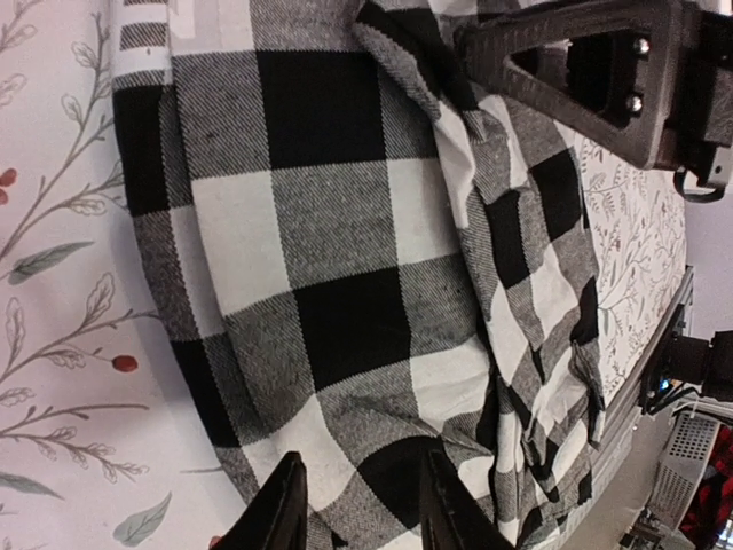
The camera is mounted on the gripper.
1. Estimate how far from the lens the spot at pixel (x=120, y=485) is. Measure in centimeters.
10.2
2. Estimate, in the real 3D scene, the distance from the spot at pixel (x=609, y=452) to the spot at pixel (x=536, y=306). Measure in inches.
12.6
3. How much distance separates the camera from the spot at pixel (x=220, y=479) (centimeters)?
12.3
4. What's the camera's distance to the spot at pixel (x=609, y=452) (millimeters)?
340
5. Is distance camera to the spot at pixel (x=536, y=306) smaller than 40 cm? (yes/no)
yes
